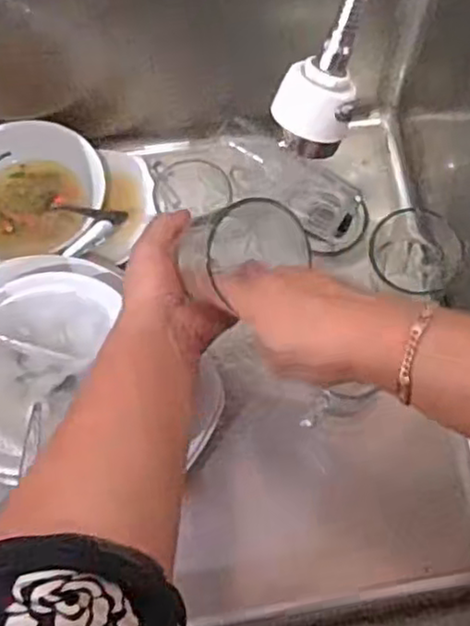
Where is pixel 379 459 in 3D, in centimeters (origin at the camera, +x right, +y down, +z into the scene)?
(13.6, 13.4, 62.2)

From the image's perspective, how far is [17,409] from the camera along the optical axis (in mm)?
545

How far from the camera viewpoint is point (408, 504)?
0.609 metres

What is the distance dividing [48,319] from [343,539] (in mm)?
324

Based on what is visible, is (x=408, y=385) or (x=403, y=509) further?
(x=403, y=509)

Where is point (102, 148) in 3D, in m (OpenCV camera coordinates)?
(-0.140, -0.180, 0.727)

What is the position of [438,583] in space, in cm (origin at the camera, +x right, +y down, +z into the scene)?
(17.7, 23.2, 58.4)

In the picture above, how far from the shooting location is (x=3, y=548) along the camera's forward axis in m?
0.290

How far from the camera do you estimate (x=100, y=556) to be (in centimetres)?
29.9

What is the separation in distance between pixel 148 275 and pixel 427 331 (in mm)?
197

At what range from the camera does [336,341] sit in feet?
1.247

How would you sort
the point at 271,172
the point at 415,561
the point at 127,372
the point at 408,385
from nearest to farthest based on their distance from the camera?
the point at 408,385 → the point at 127,372 → the point at 415,561 → the point at 271,172

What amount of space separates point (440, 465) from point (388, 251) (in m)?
0.204

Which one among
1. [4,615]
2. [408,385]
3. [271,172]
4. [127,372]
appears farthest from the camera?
[271,172]

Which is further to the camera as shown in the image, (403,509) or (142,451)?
(403,509)

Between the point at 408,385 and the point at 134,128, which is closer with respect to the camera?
the point at 408,385

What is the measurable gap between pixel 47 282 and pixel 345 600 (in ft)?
1.224

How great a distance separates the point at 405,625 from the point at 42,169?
55.1 cm

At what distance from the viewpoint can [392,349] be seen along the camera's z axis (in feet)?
1.208

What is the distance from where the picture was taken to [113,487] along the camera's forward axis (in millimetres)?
342

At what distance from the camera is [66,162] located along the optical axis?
2.271 ft

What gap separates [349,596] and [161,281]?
337 mm

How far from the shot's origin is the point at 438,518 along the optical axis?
598 millimetres
